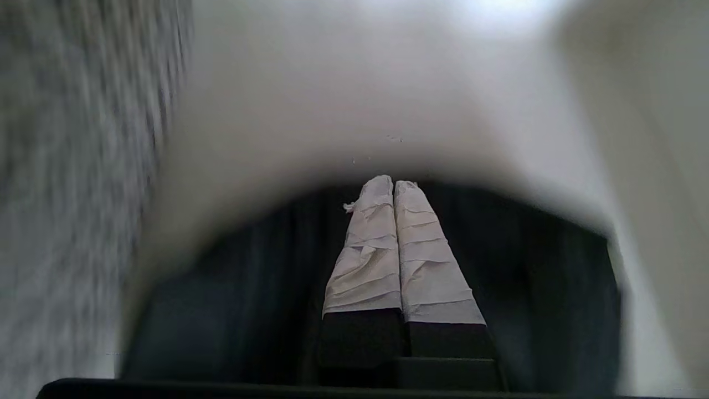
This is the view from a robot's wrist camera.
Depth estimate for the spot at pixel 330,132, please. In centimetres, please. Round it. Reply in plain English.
The depth of the spot at pixel 330,132 is 37 cm.

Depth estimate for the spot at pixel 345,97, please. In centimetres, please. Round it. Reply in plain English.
The depth of the spot at pixel 345,97 is 39 cm.

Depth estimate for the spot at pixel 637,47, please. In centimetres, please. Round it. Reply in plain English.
The depth of the spot at pixel 637,47 is 44 cm.

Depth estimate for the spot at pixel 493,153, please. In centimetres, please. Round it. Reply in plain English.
The depth of the spot at pixel 493,153 is 44 cm.

